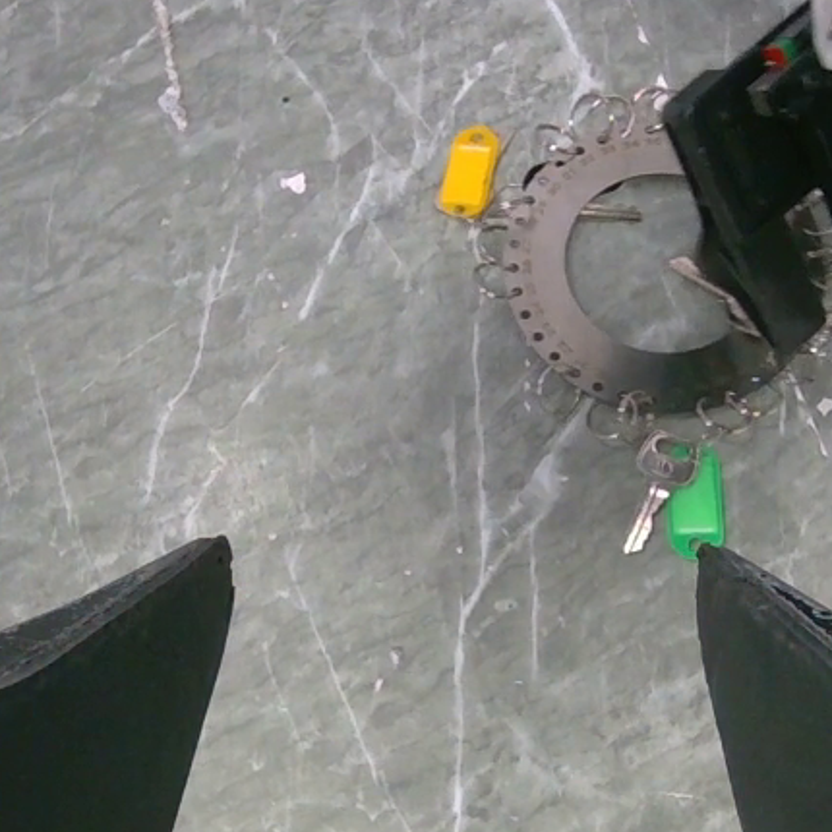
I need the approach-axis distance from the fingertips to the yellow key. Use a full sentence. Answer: Along the gripper's pointing direction, the yellow key lies ahead of the fingertips by 276 mm.
